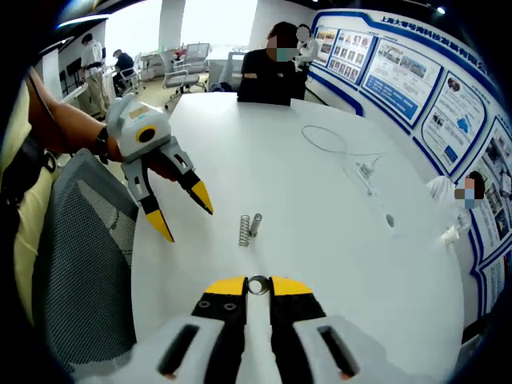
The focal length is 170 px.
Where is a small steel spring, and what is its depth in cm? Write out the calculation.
Pixel: (244, 236)
Opposite edges: (243, 246), (244, 215)
Size in the image = √((244 − 243)² + (246 − 215)²) = 31 px
True size ≈ 5.5 cm
Distance = focal length × true size / size in the image = 170 × 5.5 / 31 = 30.2 cm
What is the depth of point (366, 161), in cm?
51.1
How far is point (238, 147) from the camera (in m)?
0.414
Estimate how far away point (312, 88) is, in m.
3.242
